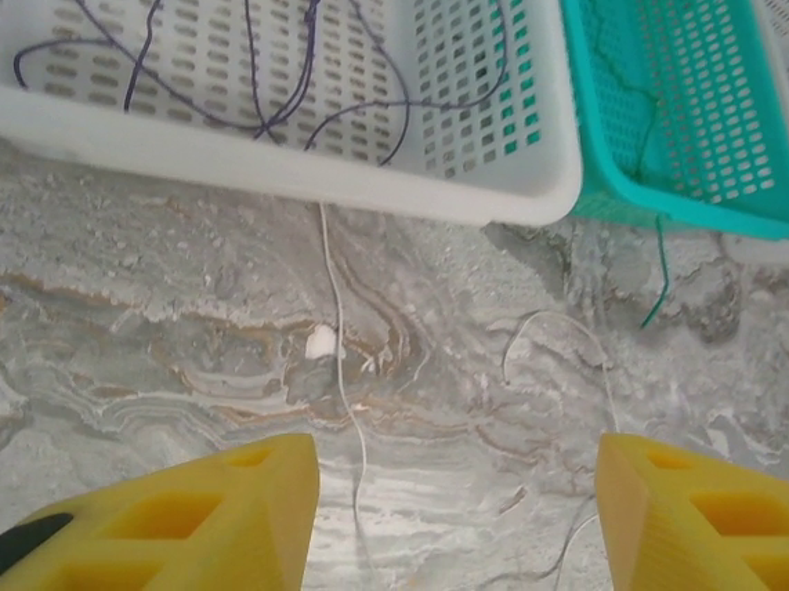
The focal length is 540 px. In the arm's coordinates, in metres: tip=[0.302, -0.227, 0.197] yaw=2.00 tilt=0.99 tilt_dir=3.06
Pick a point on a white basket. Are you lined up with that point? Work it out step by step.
White basket: at (499, 159)
Where the gripper would land if lowered straight down: (205, 466)
Offset right in the image ≈ 0.107 m
Offset up in the image ≈ 0.151 m
Image right, in the arm's axes = (cos(yaw), sin(yaw)) = (cos(2.00), sin(2.00)) = (-0.416, 0.909)
Image up, in the arm's axes = (-sin(yaw), cos(yaw)) = (-0.909, -0.416)
Move = offset right × image right + offset up × image up = 0.107 × (-0.416, 0.909) + 0.151 × (-0.909, -0.416) = (-0.182, 0.034) m
Goal = tip + move = (0.302, -0.227) + (-0.182, 0.034) = (0.120, -0.193) m
Distance to move = √((-0.182)² + 0.034²) = 0.185 m
Lined up (within 0.02 m)? 0.185 ≥ 0.02, so no
